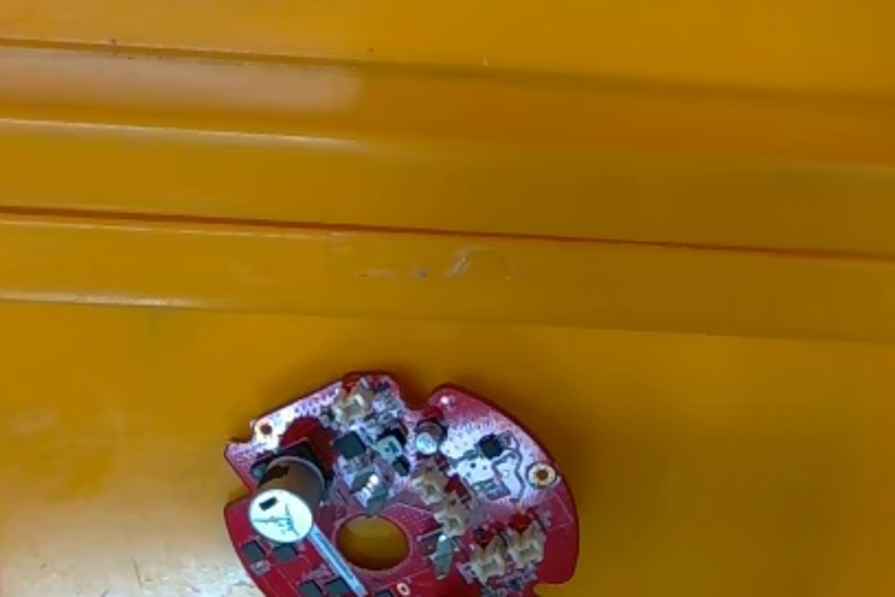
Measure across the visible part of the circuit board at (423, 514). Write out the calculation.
Physical size ≈ 8.9 cm
Edge pixels: (234, 545), (565, 491)
Apparent size = sqrt((565 - 234)^2 + (545 - 491)^2) = 335 px
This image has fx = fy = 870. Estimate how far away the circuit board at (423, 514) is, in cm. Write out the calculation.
Depth = focal length * physical size / apparent size = 870 * 8.9 / 335 = 23.1 cm
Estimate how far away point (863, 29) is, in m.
0.193
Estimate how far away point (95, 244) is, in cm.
13.9
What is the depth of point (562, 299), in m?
0.144
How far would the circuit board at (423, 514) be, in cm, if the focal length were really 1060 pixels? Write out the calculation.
Depth = focal length * physical size / apparent size = 1060 * 8.9 / 335 = 28.2 cm
